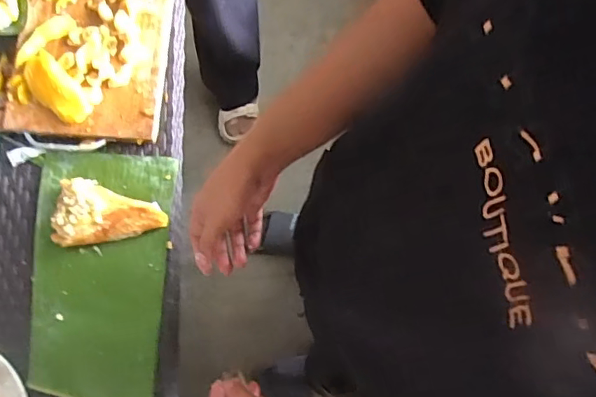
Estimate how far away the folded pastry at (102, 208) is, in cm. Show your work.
Edge pixels: (50, 219), (168, 219)
True size ~ 15.3 cm
Apparent size = 168 - 50 = 118 px
Focal length ~ 510 px
Depth = focal length * true size / apparent size = 510 * 15.3 / 118 = 66.1 cm
